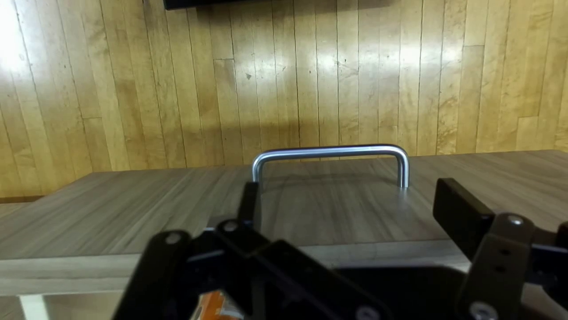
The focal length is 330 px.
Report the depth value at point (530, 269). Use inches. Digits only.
4.5
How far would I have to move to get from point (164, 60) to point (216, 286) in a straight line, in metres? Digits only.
0.939
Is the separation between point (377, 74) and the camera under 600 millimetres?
No.
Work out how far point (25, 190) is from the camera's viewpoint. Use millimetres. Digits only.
1026
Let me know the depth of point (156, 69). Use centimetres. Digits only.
94.0
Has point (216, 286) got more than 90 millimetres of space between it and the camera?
Yes.
